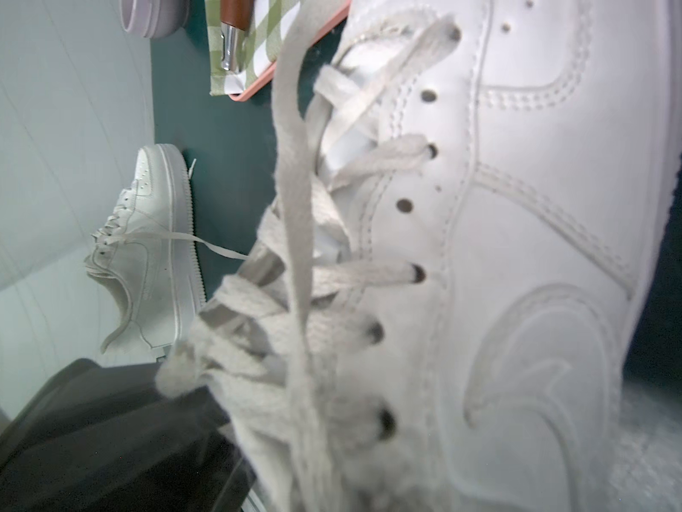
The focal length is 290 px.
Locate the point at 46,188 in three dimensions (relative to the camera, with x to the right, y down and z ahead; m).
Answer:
(-0.495, -0.105, 0.495)

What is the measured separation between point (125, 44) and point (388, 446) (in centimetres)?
75.6

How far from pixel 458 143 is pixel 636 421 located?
11.8 centimetres

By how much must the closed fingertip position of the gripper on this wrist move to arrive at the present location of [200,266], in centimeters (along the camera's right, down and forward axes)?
(-20.2, -3.5, 31.7)

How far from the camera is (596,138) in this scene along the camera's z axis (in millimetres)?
71

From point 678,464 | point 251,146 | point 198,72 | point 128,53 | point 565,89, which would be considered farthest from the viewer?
point 128,53

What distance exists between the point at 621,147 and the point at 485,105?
0.036m

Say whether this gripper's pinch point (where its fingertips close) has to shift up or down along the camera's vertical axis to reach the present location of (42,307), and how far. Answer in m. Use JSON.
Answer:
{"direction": "down", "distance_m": 0.034}

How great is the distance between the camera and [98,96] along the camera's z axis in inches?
20.74

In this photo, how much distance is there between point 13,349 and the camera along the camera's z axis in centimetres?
49.8

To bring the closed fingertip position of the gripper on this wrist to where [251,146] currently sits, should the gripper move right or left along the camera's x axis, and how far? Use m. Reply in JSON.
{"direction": "left", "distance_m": 0.093}

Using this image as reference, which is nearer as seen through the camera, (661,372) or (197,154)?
(661,372)

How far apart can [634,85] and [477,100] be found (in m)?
0.038

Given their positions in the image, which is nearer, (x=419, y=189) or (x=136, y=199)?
(x=419, y=189)

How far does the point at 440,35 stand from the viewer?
7.5cm

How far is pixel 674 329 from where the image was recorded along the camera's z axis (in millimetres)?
94

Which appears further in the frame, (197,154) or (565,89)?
(197,154)

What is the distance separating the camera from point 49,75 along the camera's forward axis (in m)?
0.481

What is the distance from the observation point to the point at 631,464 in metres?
0.103

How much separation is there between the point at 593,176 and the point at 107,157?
0.706 metres

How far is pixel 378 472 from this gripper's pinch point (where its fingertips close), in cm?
3.6

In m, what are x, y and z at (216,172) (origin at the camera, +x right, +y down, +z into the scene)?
(-0.153, -0.096, 0.356)

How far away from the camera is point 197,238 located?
40.9 cm

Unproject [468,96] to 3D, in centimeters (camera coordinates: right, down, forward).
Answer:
(3.3, -3.9, 7.3)

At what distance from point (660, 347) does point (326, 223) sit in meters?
0.122

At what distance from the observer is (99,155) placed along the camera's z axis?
53.7cm

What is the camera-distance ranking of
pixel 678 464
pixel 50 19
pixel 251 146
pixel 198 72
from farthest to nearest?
pixel 50 19 → pixel 198 72 → pixel 251 146 → pixel 678 464
